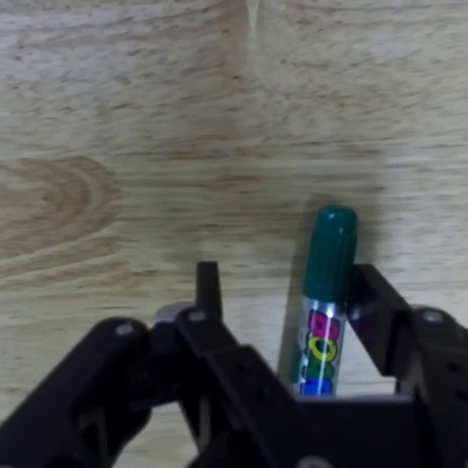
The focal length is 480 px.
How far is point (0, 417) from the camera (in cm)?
20.1
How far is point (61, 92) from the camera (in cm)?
17.3
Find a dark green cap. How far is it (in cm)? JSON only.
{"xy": [332, 247], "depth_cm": 16.9}
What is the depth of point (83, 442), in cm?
8.8
